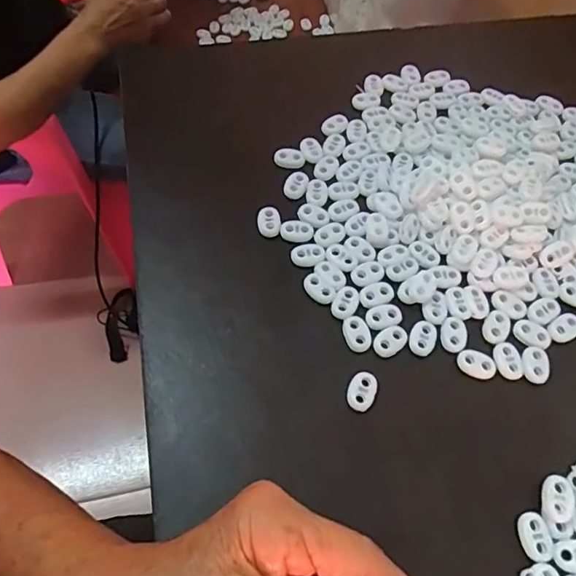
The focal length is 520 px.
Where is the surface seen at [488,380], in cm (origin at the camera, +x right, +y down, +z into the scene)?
(11.9, 5.4, 31.2)

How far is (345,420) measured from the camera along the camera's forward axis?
0.30m

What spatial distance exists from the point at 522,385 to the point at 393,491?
101 millimetres

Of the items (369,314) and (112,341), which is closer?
(369,314)

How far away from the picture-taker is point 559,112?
1.375 feet

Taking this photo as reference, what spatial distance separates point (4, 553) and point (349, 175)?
0.30 metres

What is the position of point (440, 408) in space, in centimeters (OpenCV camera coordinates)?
(8.7, 6.8, 30.1)

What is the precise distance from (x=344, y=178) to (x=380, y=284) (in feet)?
0.29

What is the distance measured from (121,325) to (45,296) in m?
0.23

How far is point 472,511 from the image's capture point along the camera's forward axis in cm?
28.0

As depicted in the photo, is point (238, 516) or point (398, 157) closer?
point (238, 516)

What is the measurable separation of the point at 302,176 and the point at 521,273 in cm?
16.0

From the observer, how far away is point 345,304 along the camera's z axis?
1.071ft

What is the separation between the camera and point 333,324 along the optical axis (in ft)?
1.06

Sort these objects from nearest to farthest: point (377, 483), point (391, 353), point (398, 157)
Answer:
point (377, 483) < point (391, 353) < point (398, 157)

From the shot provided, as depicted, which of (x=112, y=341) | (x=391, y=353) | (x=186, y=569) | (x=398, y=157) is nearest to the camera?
(x=186, y=569)

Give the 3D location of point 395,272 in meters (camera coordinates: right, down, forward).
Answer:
(0.070, -0.010, 0.339)

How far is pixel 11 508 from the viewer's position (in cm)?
25.2

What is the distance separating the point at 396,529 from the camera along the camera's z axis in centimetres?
27.5

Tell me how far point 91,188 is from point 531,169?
767mm

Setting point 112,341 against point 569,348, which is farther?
point 112,341

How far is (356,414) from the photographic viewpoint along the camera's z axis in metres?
0.30

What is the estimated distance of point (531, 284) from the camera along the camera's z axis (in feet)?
1.11
